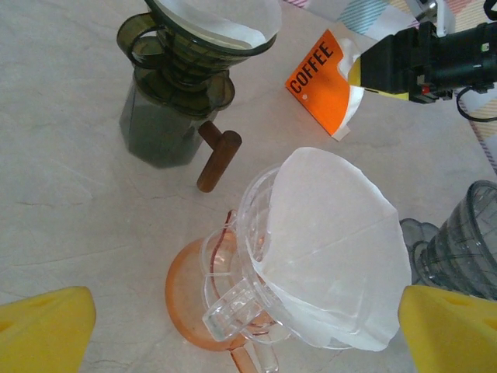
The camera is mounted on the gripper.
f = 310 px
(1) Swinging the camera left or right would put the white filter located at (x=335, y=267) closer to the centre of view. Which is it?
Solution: right
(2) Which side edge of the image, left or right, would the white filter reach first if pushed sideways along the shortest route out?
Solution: right
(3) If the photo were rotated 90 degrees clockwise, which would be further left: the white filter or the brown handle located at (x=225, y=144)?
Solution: the white filter
